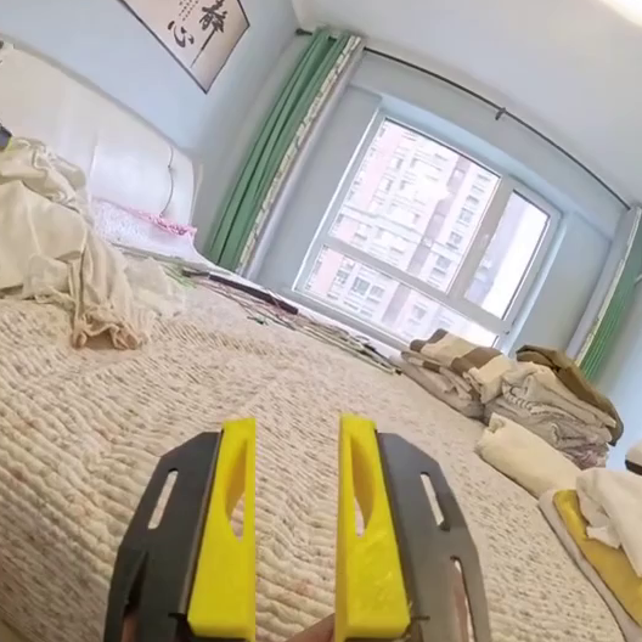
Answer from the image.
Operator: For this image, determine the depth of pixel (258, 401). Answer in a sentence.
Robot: Its depth is about 16.0 in.
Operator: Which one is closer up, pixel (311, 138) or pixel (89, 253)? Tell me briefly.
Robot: pixel (89, 253)
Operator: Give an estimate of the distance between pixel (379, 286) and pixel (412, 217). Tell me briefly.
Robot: Looks like 27.3 in.
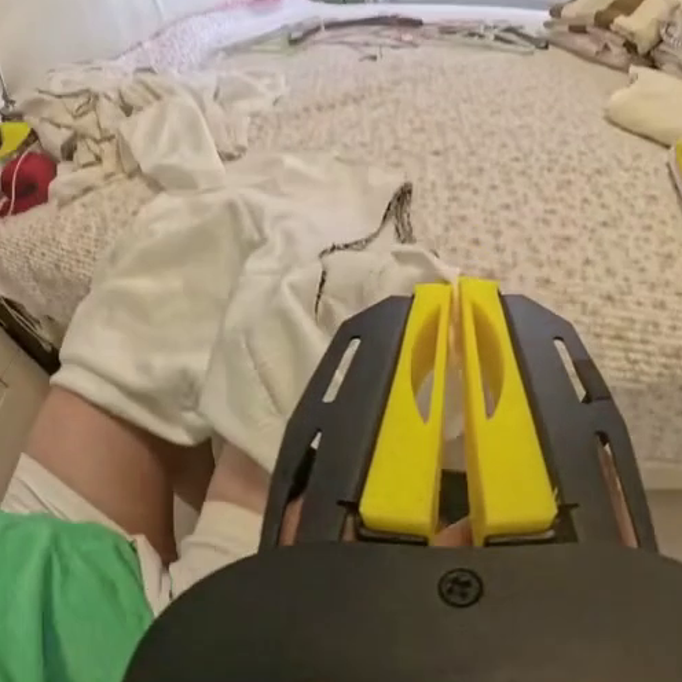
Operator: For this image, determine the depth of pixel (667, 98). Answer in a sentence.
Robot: Its depth is about 16.2 in.
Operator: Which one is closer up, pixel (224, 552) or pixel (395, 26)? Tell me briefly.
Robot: pixel (224, 552)
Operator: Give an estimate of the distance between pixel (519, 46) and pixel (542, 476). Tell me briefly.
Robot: Looks like 50.5 in.
